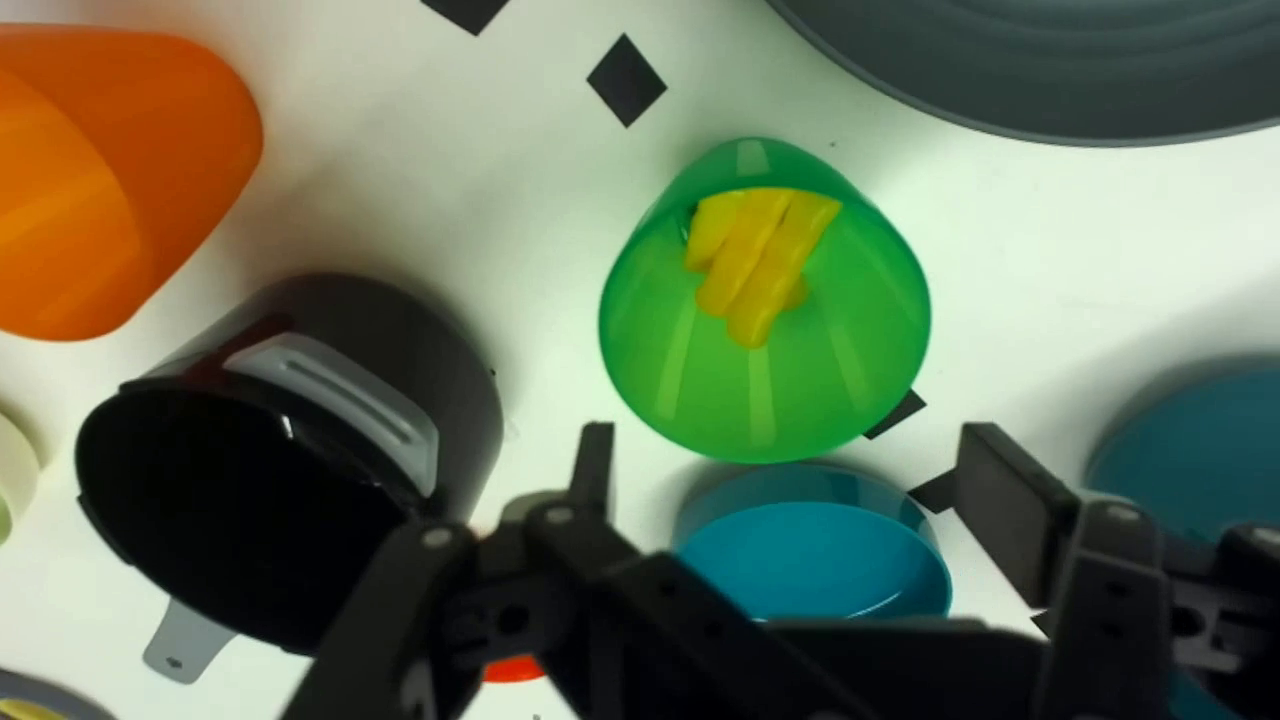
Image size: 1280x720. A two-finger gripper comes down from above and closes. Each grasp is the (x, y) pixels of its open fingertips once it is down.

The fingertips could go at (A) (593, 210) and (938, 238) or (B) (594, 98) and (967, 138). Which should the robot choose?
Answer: A

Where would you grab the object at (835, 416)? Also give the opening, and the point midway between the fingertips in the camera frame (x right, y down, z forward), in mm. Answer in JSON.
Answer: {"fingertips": [[614, 236], [899, 213]], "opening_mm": 90, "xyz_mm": [35, -44, 234]}

